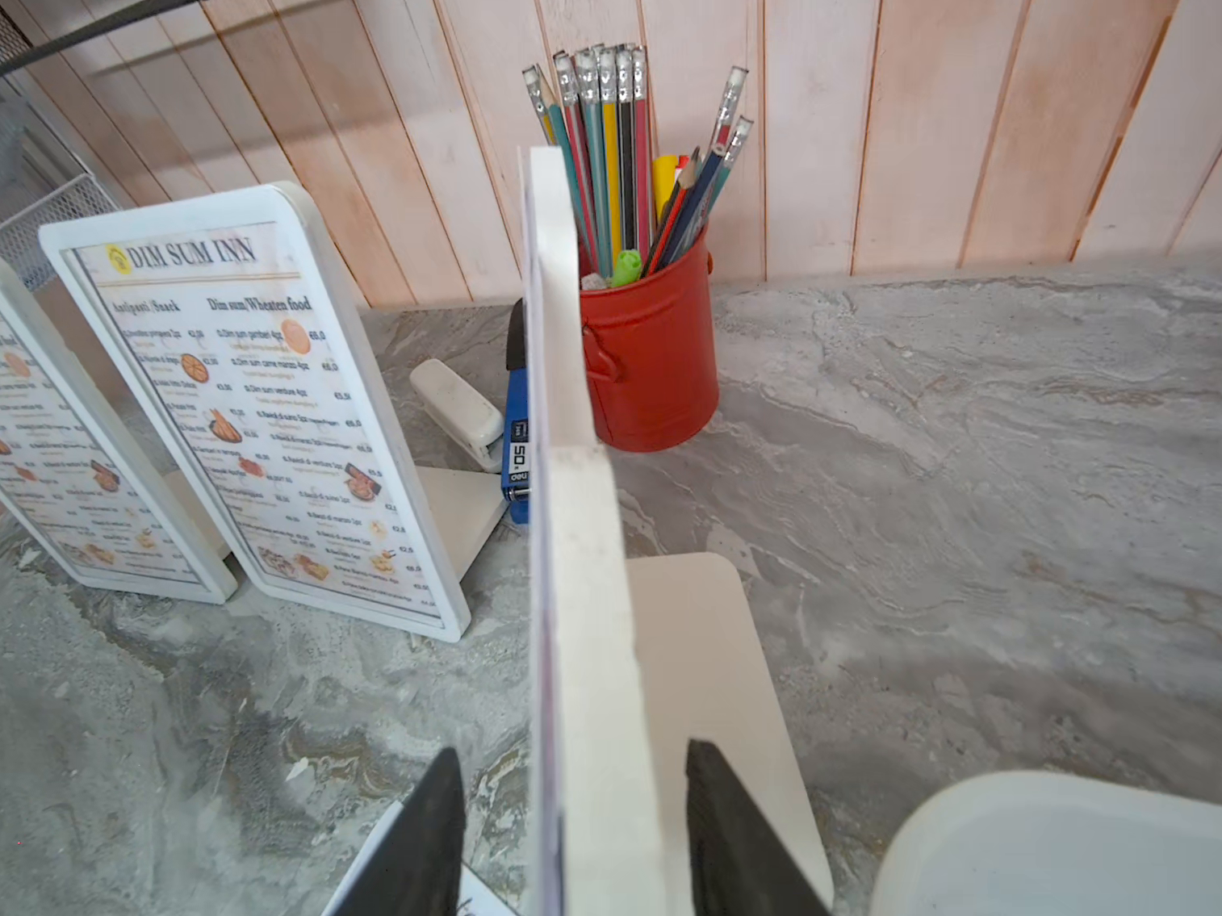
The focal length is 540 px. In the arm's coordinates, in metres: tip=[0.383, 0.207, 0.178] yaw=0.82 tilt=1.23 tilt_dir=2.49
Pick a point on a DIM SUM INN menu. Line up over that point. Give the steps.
DIM SUM INN menu: at (221, 324)
Going straight down, the gripper lands at: (701, 904)
Error right in the picture ≈ -0.157 m
Error up in the picture ≈ 0.172 m
Picture right, in the arm's axes = (cos(yaw), sin(yaw)) = (cos(0.82), sin(0.82)) = (0.682, 0.731)
Picture up, in the arm's axes = (-sin(yaw), cos(yaw)) = (-0.731, 0.682)
Move = error right × picture right + error up × picture up = -0.157 × (0.682, 0.731) + 0.172 × (-0.731, 0.682) = (-0.233, 0.003) m
Target = tip + move = (0.383, 0.207) + (-0.233, 0.003) = (0.150, 0.210) m
Length of the move = √((-0.233)² + 0.003²) = 0.233 m
Already lined up (within 0.02 m)? 0.233 ≥ 0.02, so no
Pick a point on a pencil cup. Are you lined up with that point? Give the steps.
Pencil cup: at (646, 324)
Going straight down, the gripper lands at: (701, 904)
Error right in the picture ≈ 0.016 m (measured parallel to the ground, though from here the point appears left of the landing spot)
Error up in the picture ≈ 0.217 m
Picture right, in the arm's axes = (cos(yaw), sin(yaw)) = (cos(0.82), sin(0.82)) = (0.682, 0.731)
Picture up, in the arm's axes = (-sin(yaw), cos(yaw)) = (-0.731, 0.682)
Move = error right × picture right + error up × picture up = 0.016 × (0.682, 0.731) + 0.217 × (-0.731, 0.682) = (-0.148, 0.160) m
Target = tip + move = (0.383, 0.207) + (-0.148, 0.160) = (0.235, 0.367) m
Length of the move = √((-0.148)² + 0.160²) = 0.218 m
Lined up (within 0.02 m)? 0.218 ≥ 0.02, so no
